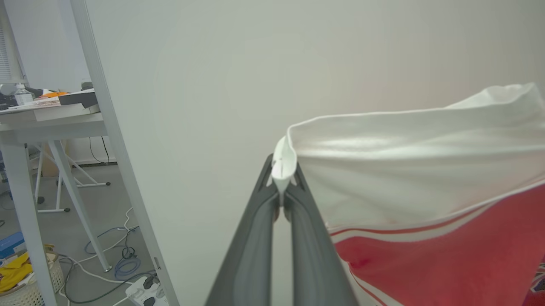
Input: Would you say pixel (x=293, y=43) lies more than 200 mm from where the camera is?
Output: Yes.
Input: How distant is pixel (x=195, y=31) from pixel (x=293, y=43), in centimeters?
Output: 14.6 cm.
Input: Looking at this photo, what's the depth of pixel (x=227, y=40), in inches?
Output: 12.0 in.
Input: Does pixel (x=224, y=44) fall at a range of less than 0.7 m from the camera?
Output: Yes.
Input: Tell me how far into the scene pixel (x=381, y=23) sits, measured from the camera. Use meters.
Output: 0.299 m.
